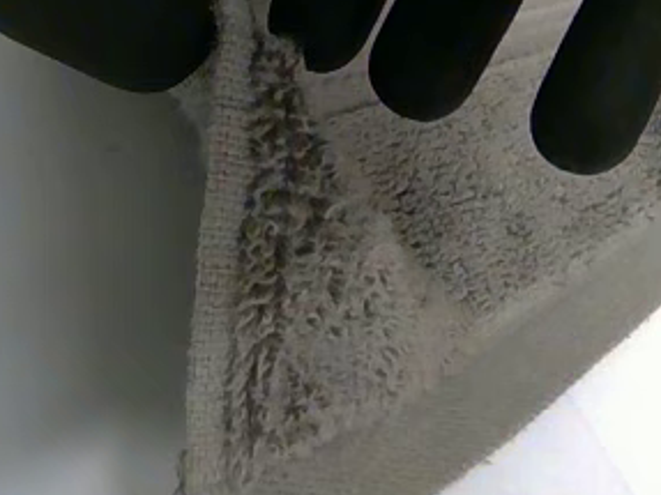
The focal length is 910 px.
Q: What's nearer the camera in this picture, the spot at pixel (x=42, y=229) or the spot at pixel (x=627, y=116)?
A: Going with the spot at pixel (x=627, y=116).
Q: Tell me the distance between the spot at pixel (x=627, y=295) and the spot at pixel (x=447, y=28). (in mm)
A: 113 mm
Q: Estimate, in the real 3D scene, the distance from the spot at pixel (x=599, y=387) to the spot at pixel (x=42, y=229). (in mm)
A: About 127 mm apart.
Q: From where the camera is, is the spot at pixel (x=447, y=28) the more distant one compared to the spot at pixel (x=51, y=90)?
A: No.
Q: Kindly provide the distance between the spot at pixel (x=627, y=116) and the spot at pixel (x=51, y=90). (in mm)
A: Roughly 91 mm in a straight line.
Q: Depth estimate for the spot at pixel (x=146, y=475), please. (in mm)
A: 134 mm from the camera.
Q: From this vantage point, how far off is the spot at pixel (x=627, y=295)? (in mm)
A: Looks like 216 mm.
